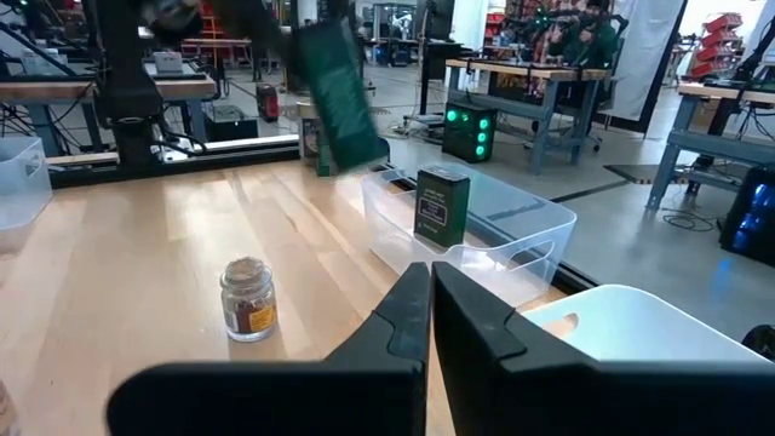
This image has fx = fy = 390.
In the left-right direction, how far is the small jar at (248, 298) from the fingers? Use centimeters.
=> left by 11.6
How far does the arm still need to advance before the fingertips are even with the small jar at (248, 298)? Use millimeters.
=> 162
